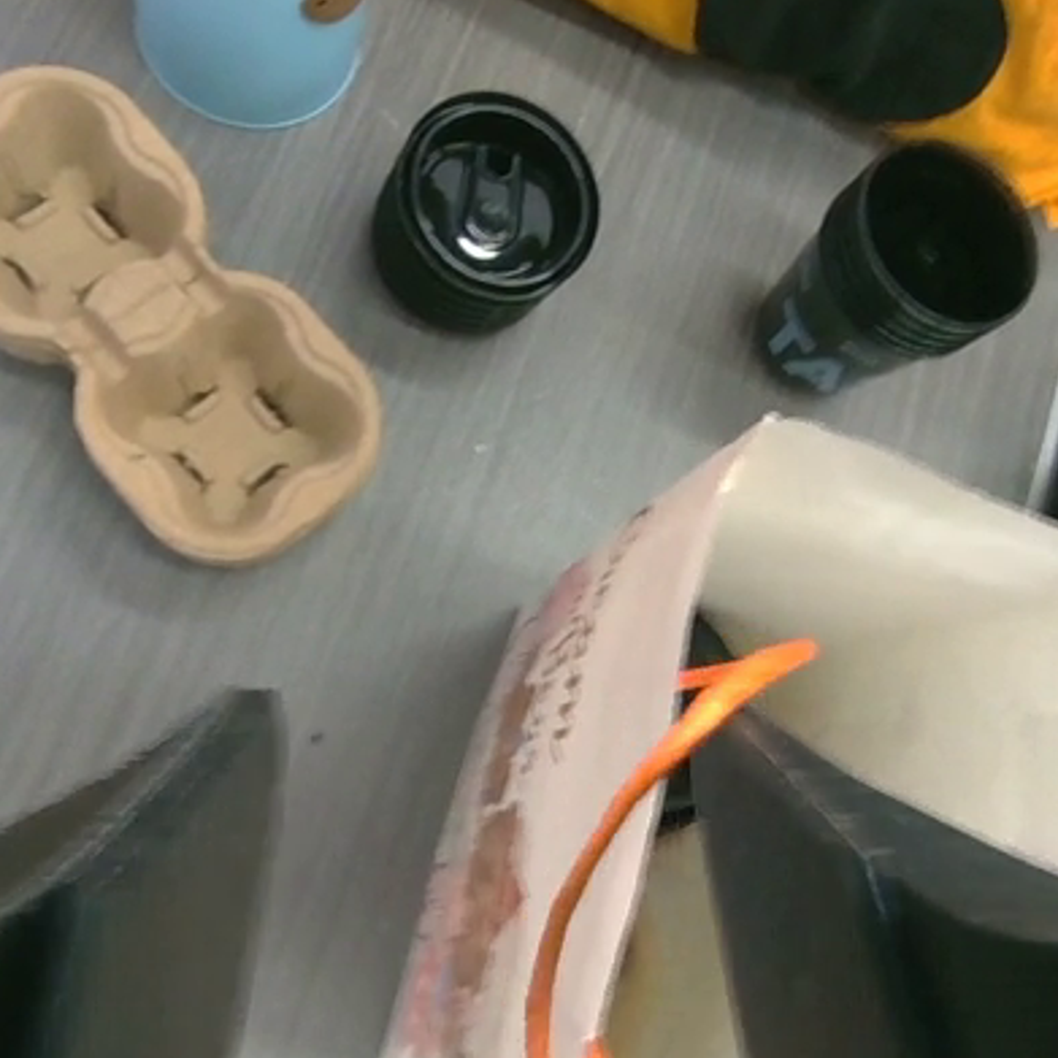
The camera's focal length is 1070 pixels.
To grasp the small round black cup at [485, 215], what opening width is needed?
around 8.7 centimetres
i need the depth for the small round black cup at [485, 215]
around 46.2 centimetres
